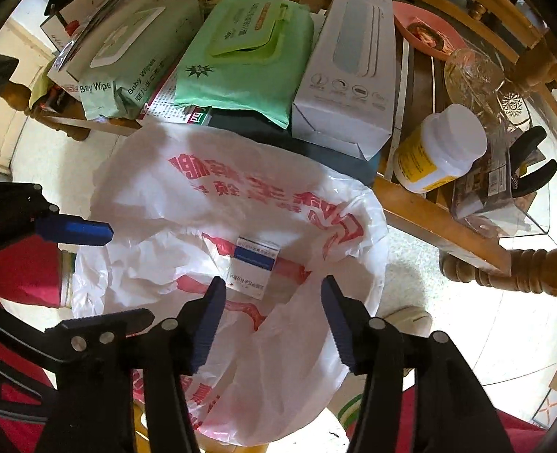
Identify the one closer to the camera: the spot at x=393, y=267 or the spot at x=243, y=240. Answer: That would be the spot at x=243, y=240.
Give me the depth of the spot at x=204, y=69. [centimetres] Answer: I'd estimate 12.3 centimeters.
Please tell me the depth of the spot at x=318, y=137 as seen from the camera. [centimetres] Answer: Somewhere near 13.5 centimeters.
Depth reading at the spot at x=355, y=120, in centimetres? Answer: Estimated at 10.9 centimeters.
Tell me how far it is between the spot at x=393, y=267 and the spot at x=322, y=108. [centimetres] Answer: Roughly 31.3 centimeters.
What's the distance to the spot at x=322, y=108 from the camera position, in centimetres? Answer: Around 11.0 centimeters.
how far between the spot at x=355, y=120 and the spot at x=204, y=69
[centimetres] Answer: Straight line: 10.8 centimeters.
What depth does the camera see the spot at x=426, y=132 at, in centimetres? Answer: 10.8 centimeters from the camera.
